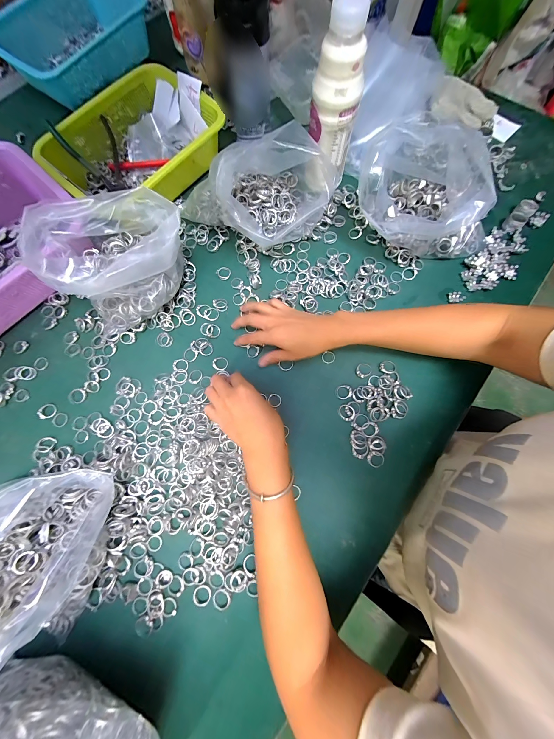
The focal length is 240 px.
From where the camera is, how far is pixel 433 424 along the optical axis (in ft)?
1.119

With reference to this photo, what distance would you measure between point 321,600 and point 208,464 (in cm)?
19.0

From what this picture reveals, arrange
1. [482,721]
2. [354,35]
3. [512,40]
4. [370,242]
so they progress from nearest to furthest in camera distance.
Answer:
[482,721] < [354,35] < [370,242] < [512,40]

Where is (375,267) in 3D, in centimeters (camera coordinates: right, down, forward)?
(16.2, -16.9, 39.5)

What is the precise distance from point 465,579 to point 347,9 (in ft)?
1.787

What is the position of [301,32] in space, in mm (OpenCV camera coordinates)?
(51, -687, 488)

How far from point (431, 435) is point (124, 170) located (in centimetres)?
66.3

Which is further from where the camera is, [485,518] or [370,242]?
[370,242]

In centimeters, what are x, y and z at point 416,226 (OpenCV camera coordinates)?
(19.1, -19.5, 32.7)

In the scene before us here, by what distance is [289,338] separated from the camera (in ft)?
1.038

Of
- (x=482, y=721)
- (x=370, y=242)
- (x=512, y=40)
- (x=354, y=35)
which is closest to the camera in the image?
(x=482, y=721)

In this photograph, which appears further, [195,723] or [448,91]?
[448,91]

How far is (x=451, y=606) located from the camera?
17.7cm

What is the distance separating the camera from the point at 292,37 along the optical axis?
488mm

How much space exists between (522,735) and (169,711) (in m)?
0.342

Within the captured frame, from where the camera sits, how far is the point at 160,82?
40.7 centimetres

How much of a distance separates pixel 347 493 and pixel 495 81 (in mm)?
1591

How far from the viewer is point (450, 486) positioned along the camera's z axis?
0.236m

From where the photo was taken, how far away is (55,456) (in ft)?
1.092

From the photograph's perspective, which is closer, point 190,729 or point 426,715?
point 426,715

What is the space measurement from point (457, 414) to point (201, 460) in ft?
1.200

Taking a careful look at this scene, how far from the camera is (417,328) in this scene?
301 millimetres

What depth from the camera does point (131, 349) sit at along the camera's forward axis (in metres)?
0.373
